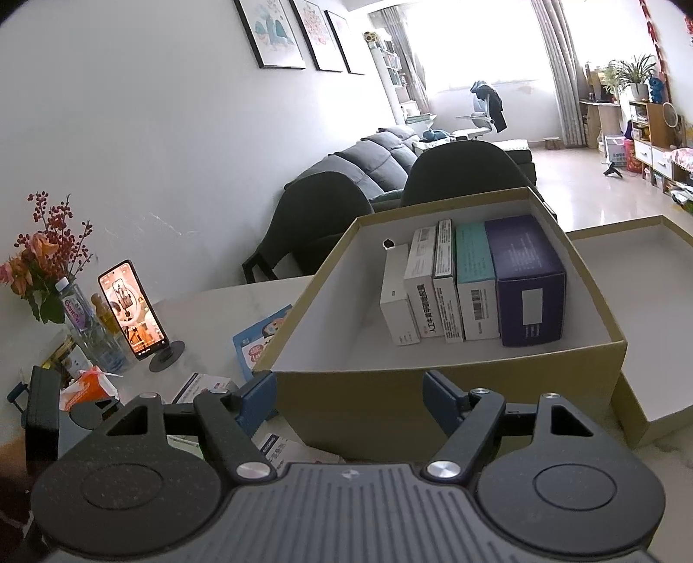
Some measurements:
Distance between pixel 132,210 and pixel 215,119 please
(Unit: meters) 0.550 m
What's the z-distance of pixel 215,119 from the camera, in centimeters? 106.4 cm
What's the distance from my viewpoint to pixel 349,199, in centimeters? 115.9 cm
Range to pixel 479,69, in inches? 131.1 in
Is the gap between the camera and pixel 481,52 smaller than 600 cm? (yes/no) yes
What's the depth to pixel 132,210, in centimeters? 77.0 cm
